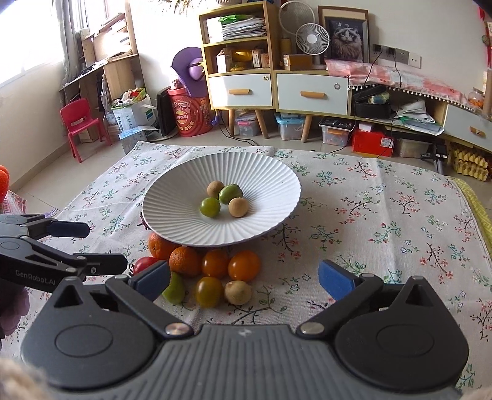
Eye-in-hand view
<question>How much distance separates the camera from the darker tomato?</question>
<answer>20.7 centimeters</answer>
<question>For a two-finger grasp, how wide is the darker tomato?</question>
<answer>2.8 centimeters</answer>
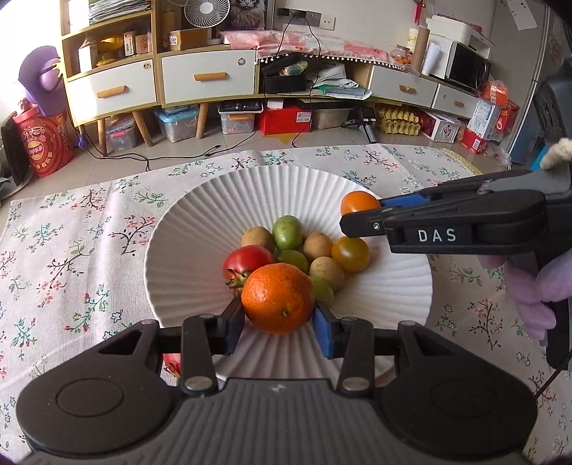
<question>How much distance separates the camera from the yellow tomato at pixel (350, 254)?</question>
<answer>19.4 centimeters</answer>
